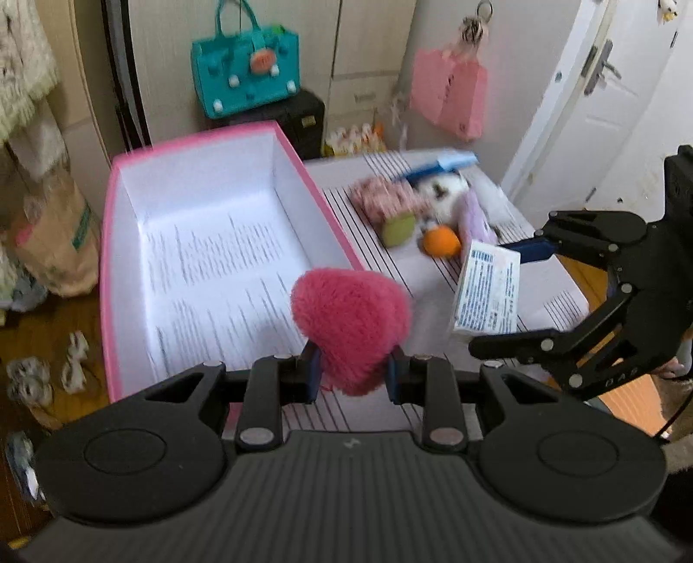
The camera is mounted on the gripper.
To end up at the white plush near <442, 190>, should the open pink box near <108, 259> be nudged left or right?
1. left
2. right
2.
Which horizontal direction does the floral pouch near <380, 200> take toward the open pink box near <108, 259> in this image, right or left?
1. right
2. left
2.
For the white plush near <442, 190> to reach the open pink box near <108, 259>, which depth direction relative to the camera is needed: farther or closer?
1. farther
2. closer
2.
